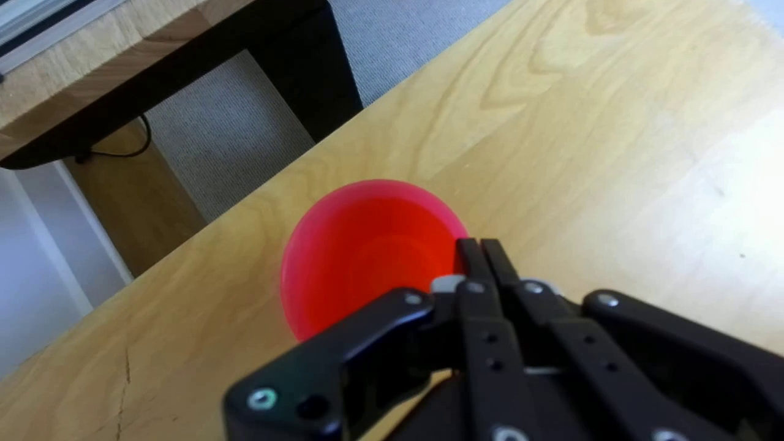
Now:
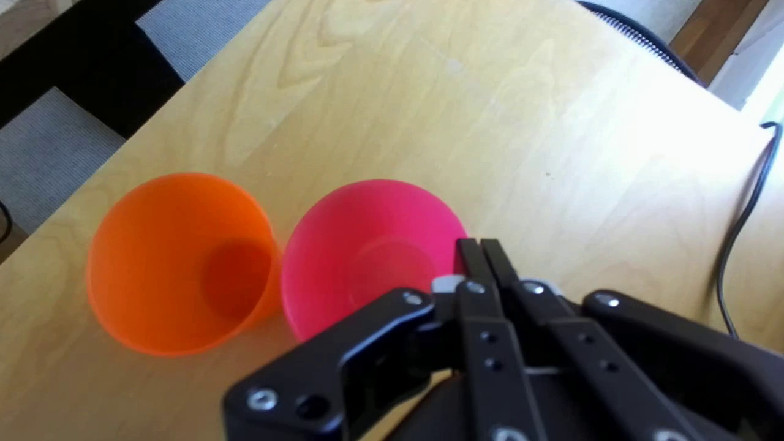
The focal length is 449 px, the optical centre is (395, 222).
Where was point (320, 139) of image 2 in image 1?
[511, 168]
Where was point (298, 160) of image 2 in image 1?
[486, 184]
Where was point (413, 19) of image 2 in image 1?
[632, 61]
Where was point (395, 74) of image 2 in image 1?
[600, 116]
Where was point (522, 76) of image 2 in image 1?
[737, 145]
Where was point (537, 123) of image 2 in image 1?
[743, 198]
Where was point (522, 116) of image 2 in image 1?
[728, 188]
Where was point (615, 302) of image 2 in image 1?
on the gripper
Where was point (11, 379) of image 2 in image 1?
[206, 325]
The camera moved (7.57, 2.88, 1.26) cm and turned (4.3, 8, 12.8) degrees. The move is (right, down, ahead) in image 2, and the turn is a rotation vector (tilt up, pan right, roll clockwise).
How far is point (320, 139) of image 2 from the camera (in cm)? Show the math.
Match in image 1: (511, 168)
Lens distortion: small
Corrected for the turn = (511, 168) rotated by (-4.3, -8, -12.8) degrees = (435, 186)
Shift in x = 435 − 320 = 115 px
Pixels from centre = 435 − 395 = 40 px
Depth = (focal length × move right − pixels from centre × move ahead) ÷ shift = (449 × 7.57 − 40 × 1.26) ÷ 115 = (3398.93 − 50.4) ÷ 115 = 3348.53 ÷ 115 = 29.1 cm
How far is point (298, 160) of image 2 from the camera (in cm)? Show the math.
Match in image 1: (486, 184)
Lens distortion: small
Corrected for the turn = (486, 184) rotated by (-4.3, -8, -12.8) degrees = (416, 206)
Shift in x = 416 − 298 = 118 px
Pixels from centre = 416 − 395 = 21 px
Depth = (focal length × move right − pixels from centre × move ahead) ÷ shift = (449 × 7.57 − 21 × 1.26) ÷ 118 = (3398.93 − 26.46) ÷ 118 = 3372.47 ÷ 118 = 28.6 cm
